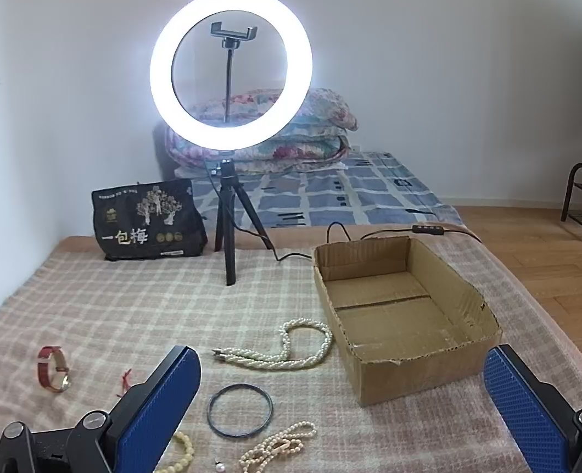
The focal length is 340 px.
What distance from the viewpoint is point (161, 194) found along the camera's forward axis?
2.001 ft

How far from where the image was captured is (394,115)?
1620 mm

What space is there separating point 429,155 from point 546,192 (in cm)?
86.4

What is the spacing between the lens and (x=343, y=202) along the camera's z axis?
0.927m

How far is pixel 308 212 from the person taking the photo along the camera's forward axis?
861mm

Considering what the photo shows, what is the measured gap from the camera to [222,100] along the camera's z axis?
3.963 ft

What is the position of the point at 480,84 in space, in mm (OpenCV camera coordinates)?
(986, -840, 1485)

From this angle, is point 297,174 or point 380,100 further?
point 380,100

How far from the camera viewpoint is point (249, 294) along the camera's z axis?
507 millimetres

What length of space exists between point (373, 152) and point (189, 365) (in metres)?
1.695

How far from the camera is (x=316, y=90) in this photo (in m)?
1.190

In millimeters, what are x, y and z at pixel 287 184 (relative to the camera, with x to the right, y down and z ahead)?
(-12, -172, 1122)

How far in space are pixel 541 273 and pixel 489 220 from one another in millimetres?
565

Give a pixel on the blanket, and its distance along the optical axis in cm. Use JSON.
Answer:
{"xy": [141, 302], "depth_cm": 49.9}

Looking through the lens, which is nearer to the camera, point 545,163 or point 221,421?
point 221,421

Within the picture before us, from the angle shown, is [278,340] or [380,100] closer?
[278,340]

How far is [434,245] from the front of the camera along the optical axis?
616mm

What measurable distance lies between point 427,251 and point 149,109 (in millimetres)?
1155
